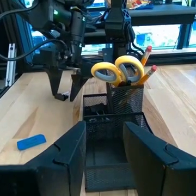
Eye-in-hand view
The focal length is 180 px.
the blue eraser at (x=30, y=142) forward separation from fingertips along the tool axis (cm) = 17.9
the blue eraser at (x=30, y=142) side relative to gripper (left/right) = left
